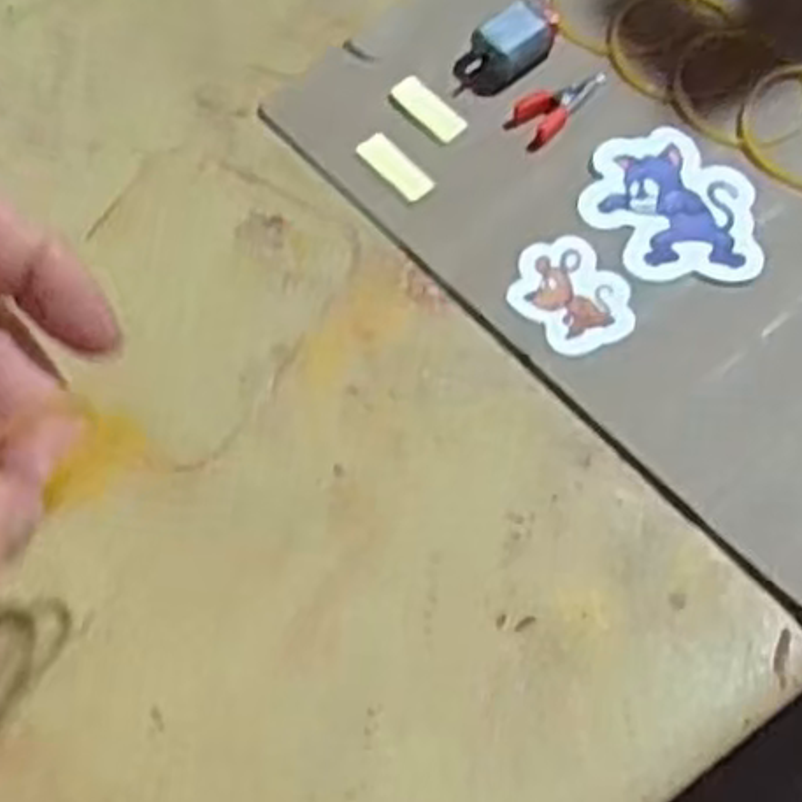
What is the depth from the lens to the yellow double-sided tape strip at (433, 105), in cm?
40.2
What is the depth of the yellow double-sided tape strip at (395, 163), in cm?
39.4
